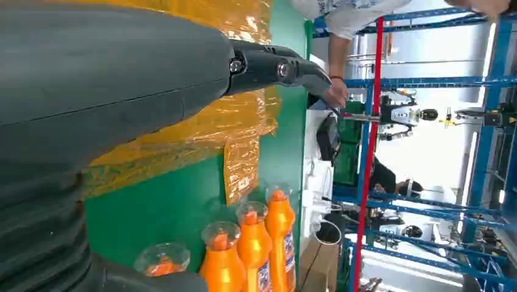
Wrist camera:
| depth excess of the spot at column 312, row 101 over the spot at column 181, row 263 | 24.4 inches. |
